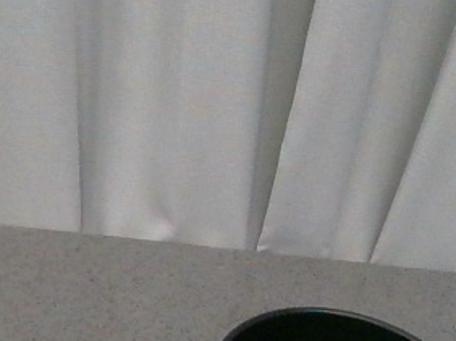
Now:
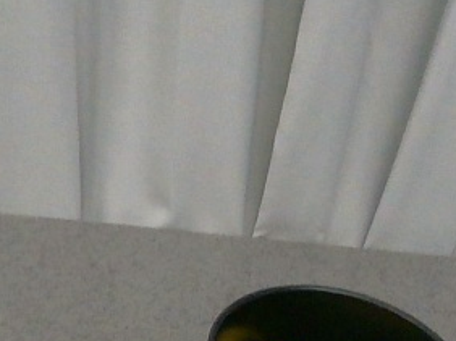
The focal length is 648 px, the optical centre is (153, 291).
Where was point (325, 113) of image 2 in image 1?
[332, 126]
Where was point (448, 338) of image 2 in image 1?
out of view
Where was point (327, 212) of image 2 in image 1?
[333, 226]
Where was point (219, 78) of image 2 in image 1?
[223, 89]
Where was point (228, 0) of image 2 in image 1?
[234, 10]
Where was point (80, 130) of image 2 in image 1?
[80, 140]
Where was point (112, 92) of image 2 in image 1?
[113, 103]
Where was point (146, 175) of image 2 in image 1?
[147, 187]
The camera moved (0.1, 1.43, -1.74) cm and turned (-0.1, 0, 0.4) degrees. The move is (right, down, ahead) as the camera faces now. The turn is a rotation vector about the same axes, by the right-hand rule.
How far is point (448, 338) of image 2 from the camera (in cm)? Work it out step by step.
In image 1: out of view, so can't triangulate
Estimated depth ≈ 59.3 cm
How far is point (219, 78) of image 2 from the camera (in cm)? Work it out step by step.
In image 1: (223, 89)
Lens distortion: small
Without the rotation = (223, 89) rotated by (0.1, 0, -0.4) degrees = (222, 87)
Parallax in y = 87 − 78 = 9 px, too small to triangulate
Estimated depth ≈ 62.6 cm
